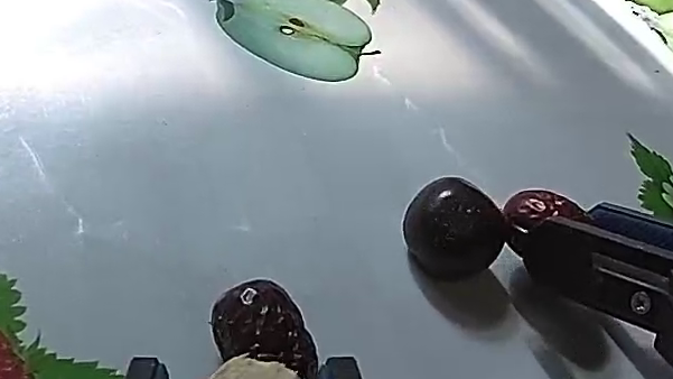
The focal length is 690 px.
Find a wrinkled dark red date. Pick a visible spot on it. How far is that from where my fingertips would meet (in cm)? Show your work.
Where the fingertips would meet: pixel (241, 377), depth ≈ 13.1 cm
Wrinkled dark red date: pixel (265, 323), depth ≈ 13.9 cm
Ahead = object depth - fingertip depth = 13.9 - 13.1 = 0.8 cm
Right of the fingertips ≈ 0.5 cm
Down from the fingertips ≈ -0.9 cm
Straight-line distance = √(ahead² + right² + down²) = √(0.8² + 0.5² + (-0.9)²) = 1.3 cm
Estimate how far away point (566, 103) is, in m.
0.252
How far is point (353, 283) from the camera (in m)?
0.169
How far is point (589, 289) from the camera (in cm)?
15.6
